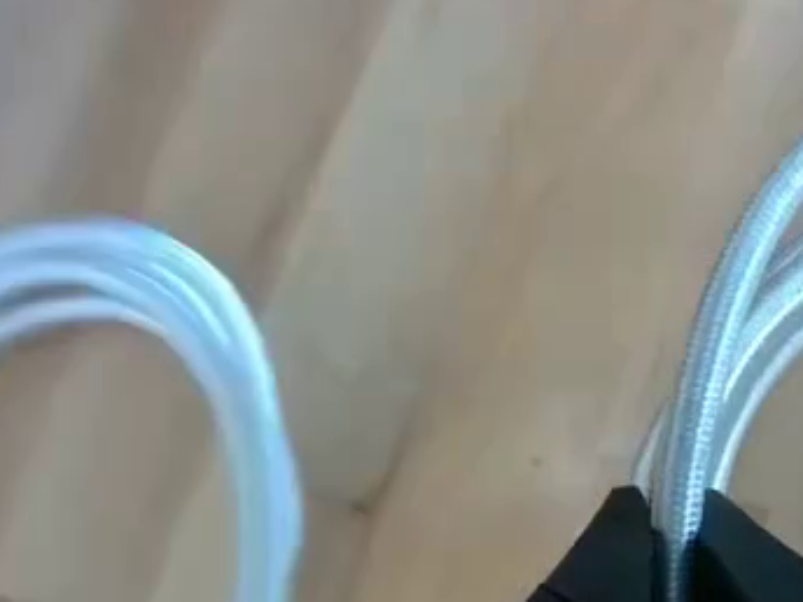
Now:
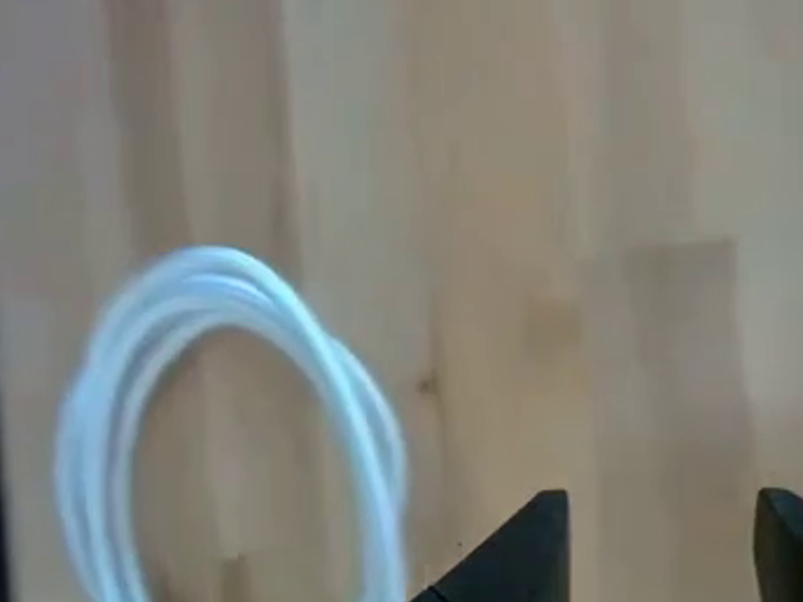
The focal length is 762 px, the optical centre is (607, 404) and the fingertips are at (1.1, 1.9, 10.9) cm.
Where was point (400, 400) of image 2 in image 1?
[320, 510]
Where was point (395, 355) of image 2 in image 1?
[340, 462]
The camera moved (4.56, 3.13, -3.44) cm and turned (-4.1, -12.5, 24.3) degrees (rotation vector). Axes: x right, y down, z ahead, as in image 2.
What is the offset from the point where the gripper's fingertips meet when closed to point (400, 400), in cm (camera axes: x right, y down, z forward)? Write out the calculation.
In image 1: (320, 510)
Lens distortion: small
Without the rotation = (320, 510) rotated by (4.1, 12.5, -24.3) degrees = (548, 521)
Disparity in x = 548 - 400 = 148 px
Pixels from centre = 548 - 607 = -59 px
Depth = (focal length × move right - pixels from centre × move ahead) / disparity = (762 × 4.56 - (-59) × (-3.44)) / 148 = (3474.72 - 202.96) / 148 = 3271.76 / 148 = 22.1 cm
Right of the camera = (x - centre x) × depth / focal length = (400 - 607) × 22.1 / 762 = -6.0 cm
Down from the camera = (y - centre y) × depth / focal length = (400 - 404) × 22.1 / 762 = -0.1 cm
Offset = (right, down, depth) - fingertips = (-6.0, -0.1, 22.1) - (1.1, 1.9, 10.9) = (-7.1, -2.0, 11.2) cm
Would the fingertips close on that exact spot? no
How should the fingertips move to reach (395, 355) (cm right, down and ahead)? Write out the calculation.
In image 1: (340, 462)
Lens distortion: small
Without the rotation = (340, 462) rotated by (4.1, 12.5, -24.3) degrees = (546, 473)
Disparity in x = 546 - 395 = 151 px
Pixels from centre = 546 - 607 = -61 px
Depth = (focal length × move right - pixels from centre × move ahead) / disparity = (762 × 4.56 - (-61) × (-3.44)) / 151 = (3474.72 - 209.84) / 151 = 3264.88 / 151 = 21.6 cm
Right of the camera = (x - centre x) × depth / focal length = (395 - 607) × 21.6 / 762 = -6.0 cm
Down from the camera = (y - centre y) × depth / focal length = (355 - 404) × 21.6 / 762 = -1.4 cm
Offset = (right, down, depth) - fingertips = (-6.0, -1.4, 21.6) - (1.1, 1.9, 10.9) = (-7.1, -3.3, 10.7) cm
Would the fingertips close on that exact spot? no
